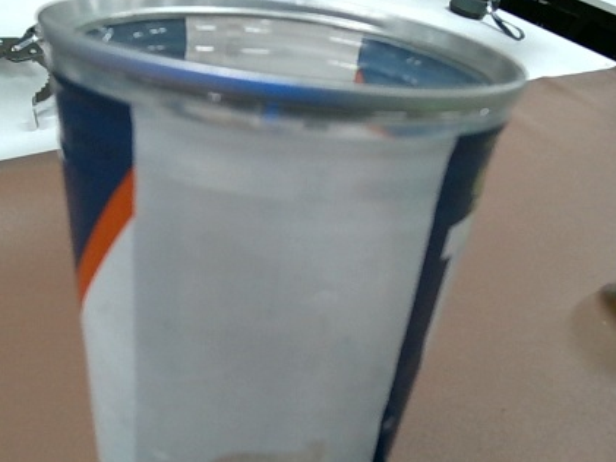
As for the point at (x=458, y=92) and the point at (x=526, y=413), the farther away is the point at (x=526, y=413).
From the lens, the point at (x=185, y=440) is about 8.8 cm away.
The distance between the lens and the point at (x=221, y=167) is 6.9 cm.
